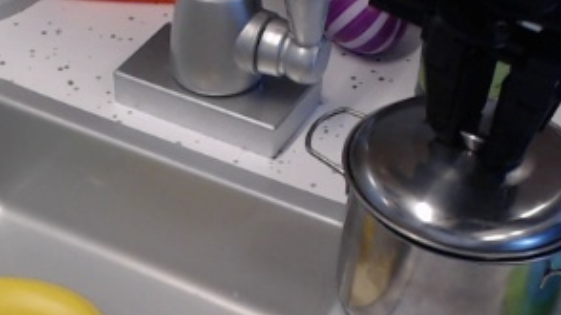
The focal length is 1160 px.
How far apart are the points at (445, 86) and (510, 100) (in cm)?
2.4
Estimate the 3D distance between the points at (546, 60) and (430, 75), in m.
0.044
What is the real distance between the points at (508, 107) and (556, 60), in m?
0.024
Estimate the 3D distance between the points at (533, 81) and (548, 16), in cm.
2.2
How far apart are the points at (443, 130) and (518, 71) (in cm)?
4.5
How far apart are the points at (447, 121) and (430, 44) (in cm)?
3.2
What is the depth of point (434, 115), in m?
0.413
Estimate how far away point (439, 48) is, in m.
0.390
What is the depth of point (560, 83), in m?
0.377
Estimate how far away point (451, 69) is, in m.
0.393
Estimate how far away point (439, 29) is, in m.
0.385
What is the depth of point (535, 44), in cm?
38.2
